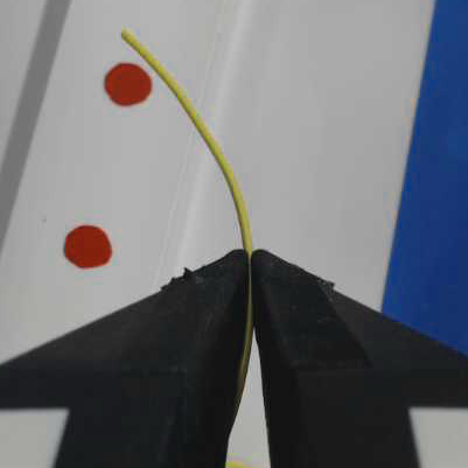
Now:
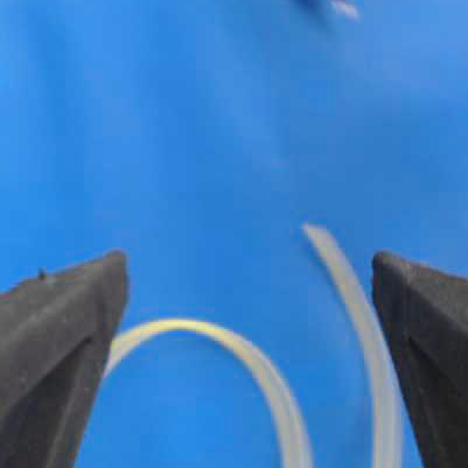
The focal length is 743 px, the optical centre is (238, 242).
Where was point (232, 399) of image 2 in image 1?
out of view
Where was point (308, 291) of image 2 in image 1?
out of view
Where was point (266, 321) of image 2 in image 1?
out of view
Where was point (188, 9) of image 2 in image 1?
out of view
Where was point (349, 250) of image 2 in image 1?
out of view
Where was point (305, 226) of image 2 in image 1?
out of view
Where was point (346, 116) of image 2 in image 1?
out of view
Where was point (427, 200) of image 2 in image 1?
out of view
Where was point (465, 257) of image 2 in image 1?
out of view
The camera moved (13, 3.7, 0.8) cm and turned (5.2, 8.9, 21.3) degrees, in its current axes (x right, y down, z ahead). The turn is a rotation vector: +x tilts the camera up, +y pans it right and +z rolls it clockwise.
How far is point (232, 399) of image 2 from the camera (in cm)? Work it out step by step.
In image 1: out of view, so can't triangulate
Depth: about 29.0 cm
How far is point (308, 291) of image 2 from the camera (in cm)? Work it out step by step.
In image 1: out of view, so can't triangulate
Depth: about 30.5 cm
